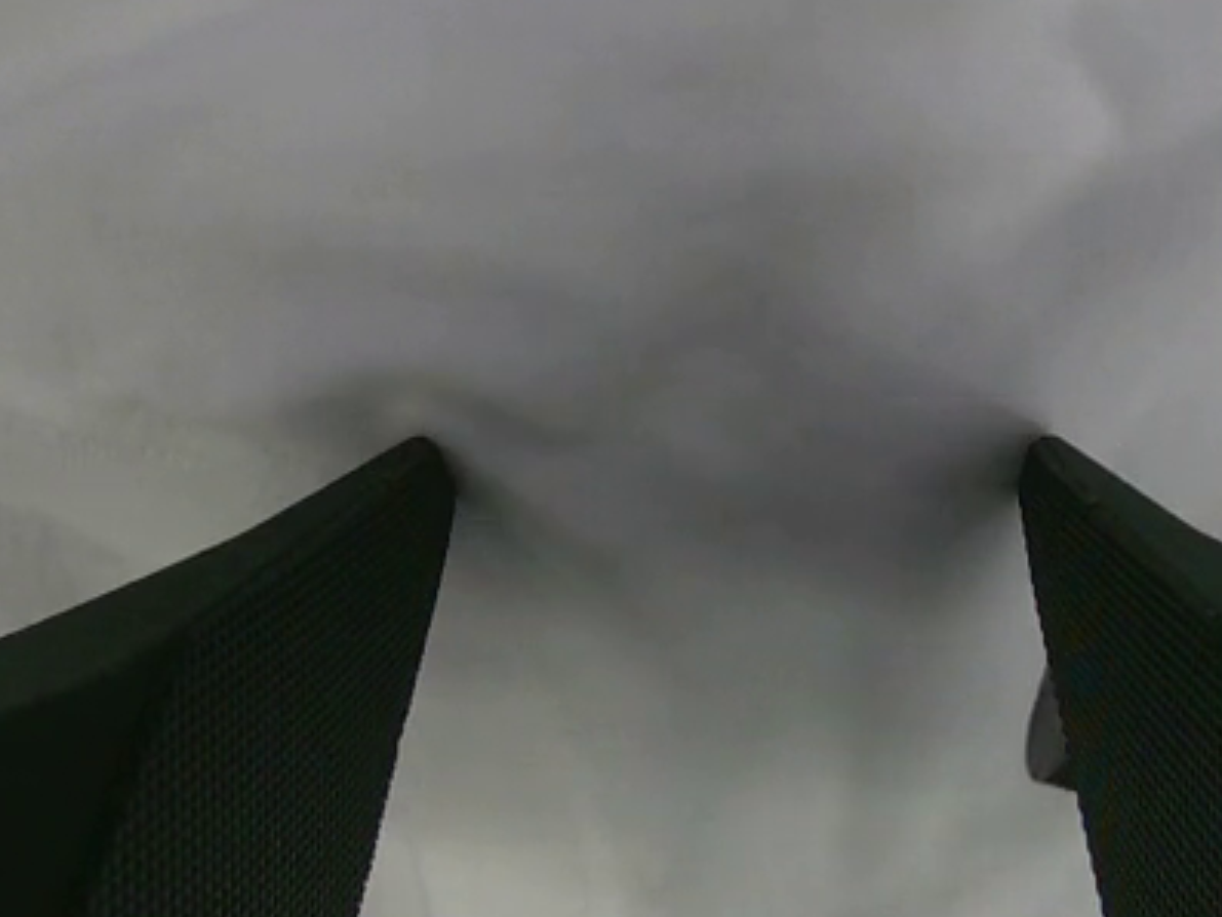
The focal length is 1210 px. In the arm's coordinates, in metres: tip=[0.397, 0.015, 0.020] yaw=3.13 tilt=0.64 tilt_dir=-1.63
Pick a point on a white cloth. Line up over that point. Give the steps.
White cloth: at (718, 44)
Where the gripper would land: (726, 454)
Offset right in the picture ≈ 0.000 m
Offset up in the picture ≈ 0.051 m
Picture right, in the arm's axes = (cos(yaw), sin(yaw)) = (cos(3.13), sin(3.13)) = (-1.000, 0.012)
Picture up, in the arm's axes = (-sin(yaw), cos(yaw)) = (-0.012, -1.000)
Move = offset right × picture right + offset up × picture up = 0.000 × (-1.000, 0.012) + 0.051 × (-0.012, -1.000) = (-0.001, -0.051) m
Target = tip + move = (0.397, 0.015) + (-0.001, -0.051) = (0.396, -0.036) m
Distance to move = √((-0.001)² + (-0.051)²) = 0.051 m
Lined up before the move (within 0.02 m)? 0.051 ≥ 0.02, so no
